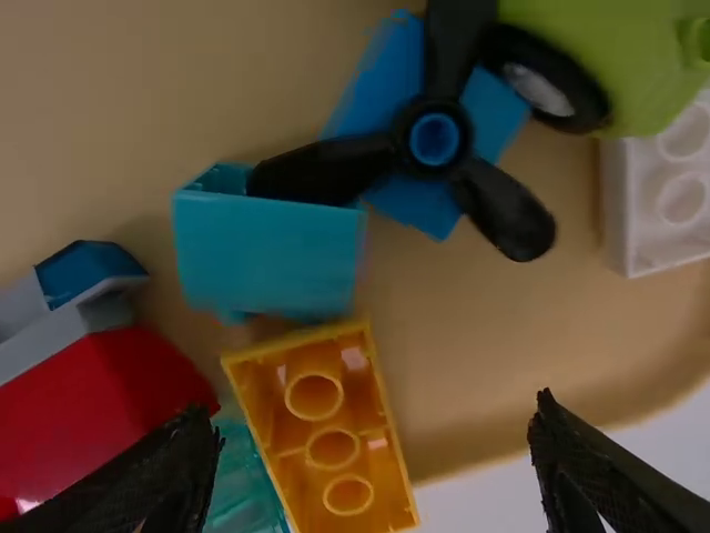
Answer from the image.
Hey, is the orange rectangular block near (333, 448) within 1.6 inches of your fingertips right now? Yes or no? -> Yes
